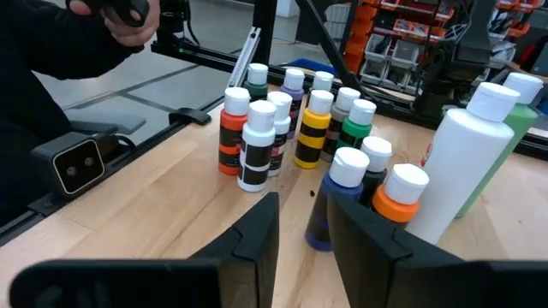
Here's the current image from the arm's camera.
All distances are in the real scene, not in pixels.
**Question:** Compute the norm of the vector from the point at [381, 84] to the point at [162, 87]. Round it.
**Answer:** roughly 1.9 metres

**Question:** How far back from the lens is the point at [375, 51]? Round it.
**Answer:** roughly 2.0 metres

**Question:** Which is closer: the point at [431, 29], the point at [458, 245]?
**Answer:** the point at [458, 245]

